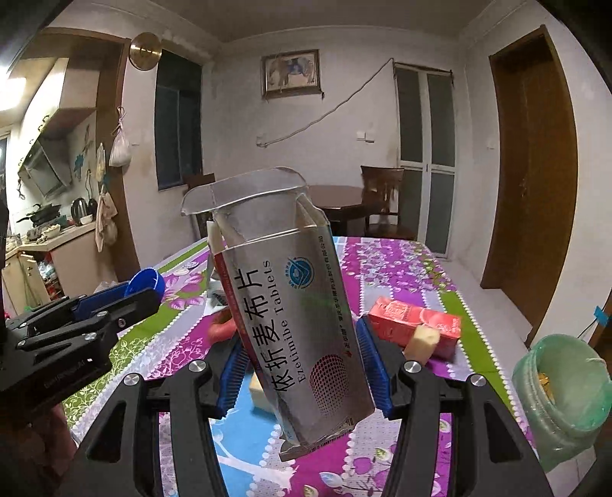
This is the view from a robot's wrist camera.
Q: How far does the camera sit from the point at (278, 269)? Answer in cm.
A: 8.0 centimeters
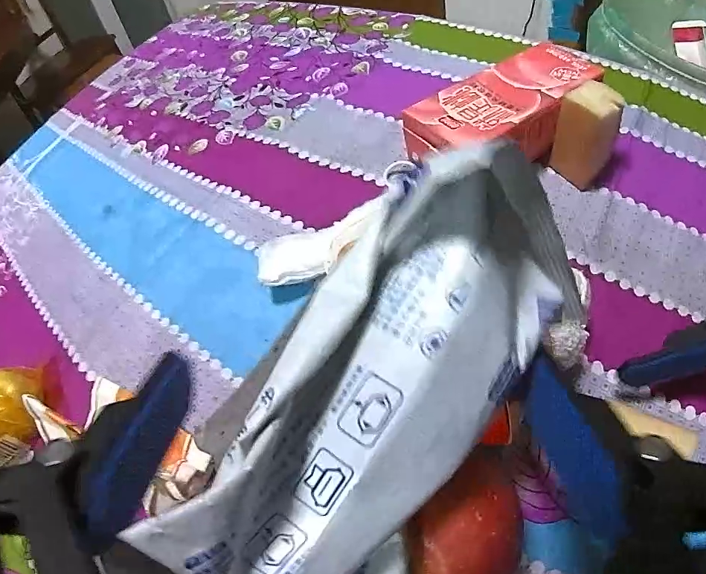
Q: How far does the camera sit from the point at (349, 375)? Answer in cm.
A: 9.1 centimeters
